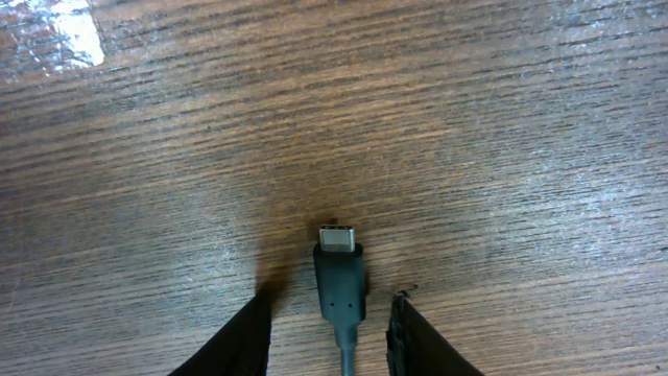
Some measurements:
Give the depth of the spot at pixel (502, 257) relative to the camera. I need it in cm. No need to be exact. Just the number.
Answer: 9
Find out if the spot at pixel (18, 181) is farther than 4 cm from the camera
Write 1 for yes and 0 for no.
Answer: 1
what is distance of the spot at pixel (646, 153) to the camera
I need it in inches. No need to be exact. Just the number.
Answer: 3
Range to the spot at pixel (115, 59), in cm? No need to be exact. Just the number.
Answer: 7
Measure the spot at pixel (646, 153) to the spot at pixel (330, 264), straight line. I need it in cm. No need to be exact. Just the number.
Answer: 8
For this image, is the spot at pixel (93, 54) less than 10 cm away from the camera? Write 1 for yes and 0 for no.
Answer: 1
